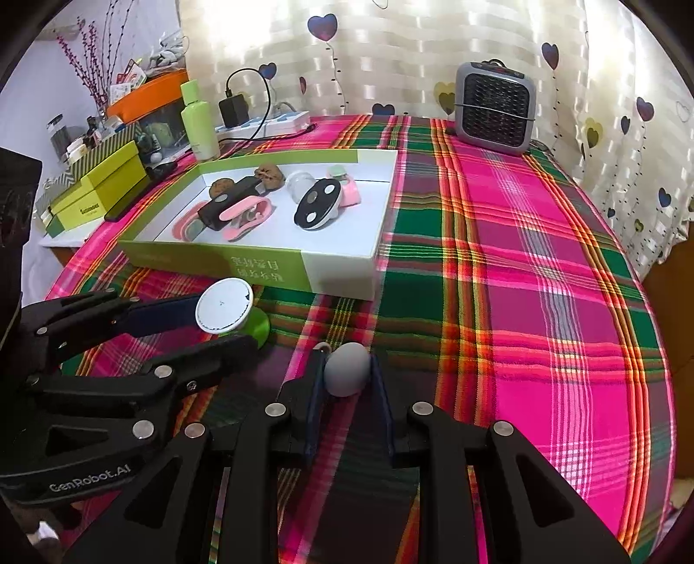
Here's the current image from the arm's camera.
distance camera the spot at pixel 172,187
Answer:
Its depth is about 0.238 meters.
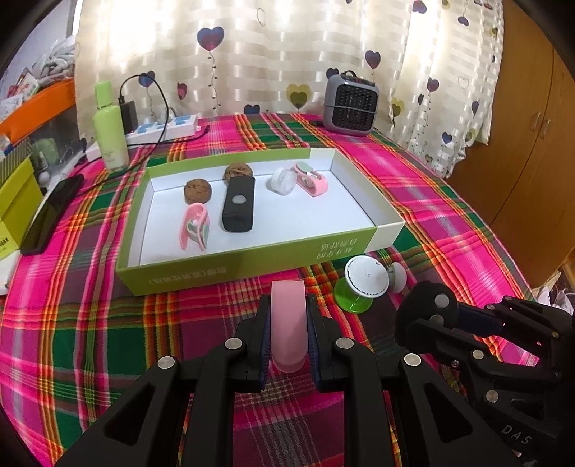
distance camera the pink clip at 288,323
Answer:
Its depth is about 0.104 meters.
